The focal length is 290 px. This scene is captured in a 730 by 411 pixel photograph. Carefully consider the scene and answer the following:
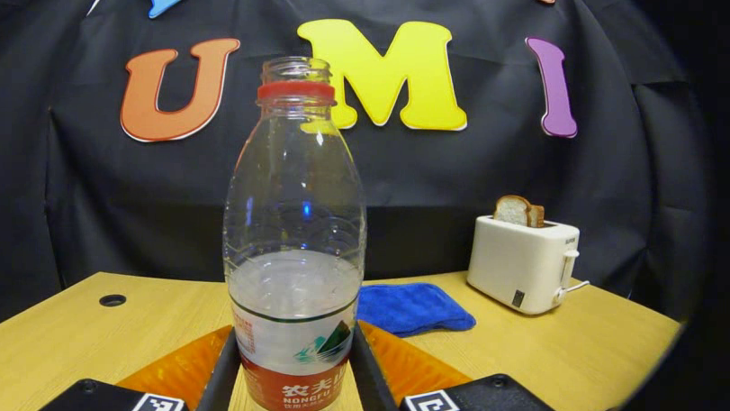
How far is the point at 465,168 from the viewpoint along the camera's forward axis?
539mm

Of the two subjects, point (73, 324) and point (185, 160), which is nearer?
point (73, 324)

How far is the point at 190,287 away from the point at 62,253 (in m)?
0.393

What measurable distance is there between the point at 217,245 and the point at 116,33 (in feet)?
2.333

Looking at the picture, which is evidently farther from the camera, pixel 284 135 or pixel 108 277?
pixel 108 277

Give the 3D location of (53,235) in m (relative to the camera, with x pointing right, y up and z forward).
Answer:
(-0.713, -0.079, 0.367)

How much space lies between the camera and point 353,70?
49.5 cm

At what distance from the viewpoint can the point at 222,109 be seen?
469 mm

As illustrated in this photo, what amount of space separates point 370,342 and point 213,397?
7.6cm

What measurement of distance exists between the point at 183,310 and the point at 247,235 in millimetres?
383

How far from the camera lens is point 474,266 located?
1.647ft

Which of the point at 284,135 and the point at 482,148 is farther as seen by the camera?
the point at 482,148

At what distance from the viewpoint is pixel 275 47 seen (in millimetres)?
486

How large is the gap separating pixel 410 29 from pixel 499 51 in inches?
9.37

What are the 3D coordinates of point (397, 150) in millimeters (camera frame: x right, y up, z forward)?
(62, 113, 515)

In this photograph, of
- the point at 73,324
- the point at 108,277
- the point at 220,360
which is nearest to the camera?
the point at 220,360

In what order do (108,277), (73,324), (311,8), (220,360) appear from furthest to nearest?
(311,8) > (108,277) > (73,324) > (220,360)

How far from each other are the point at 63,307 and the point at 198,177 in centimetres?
37.3

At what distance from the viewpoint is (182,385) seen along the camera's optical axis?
0.229 ft

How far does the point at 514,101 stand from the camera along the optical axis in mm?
555

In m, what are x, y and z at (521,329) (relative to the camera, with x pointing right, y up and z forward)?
(0.244, -0.197, 0.344)

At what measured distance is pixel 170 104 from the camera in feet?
1.480

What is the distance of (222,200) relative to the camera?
18.30 inches
